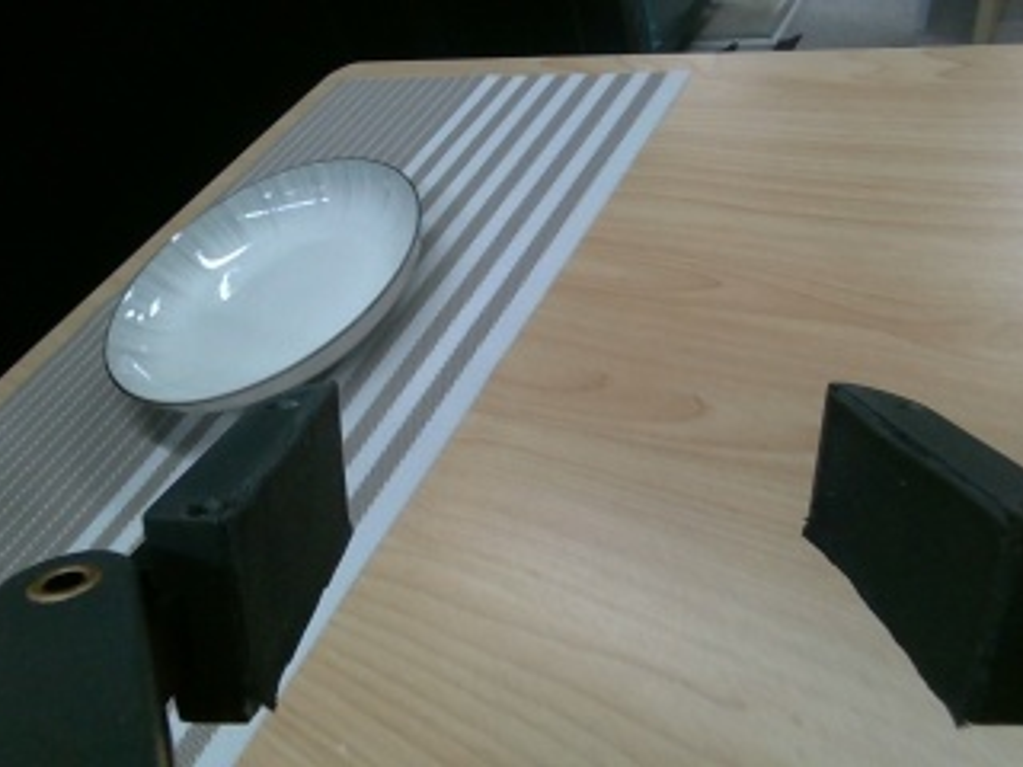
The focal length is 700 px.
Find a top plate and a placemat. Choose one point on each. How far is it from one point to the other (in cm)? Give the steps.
Top plate: pixel (266, 289), depth: about 40.3 cm
Placemat: pixel (513, 148), depth: about 41.6 cm
Offset in the image plane: about 16.7 cm
Depth offset = 41.6 - 40.3 = 1.3 cm
Total distance = sqrt(offset in the image plane^2 + depth offset^2) = sqrt(16.7^2 + 1.3^2) = 16.8 cm
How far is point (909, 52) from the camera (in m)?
0.354
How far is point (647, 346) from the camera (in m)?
0.288
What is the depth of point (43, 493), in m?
0.353
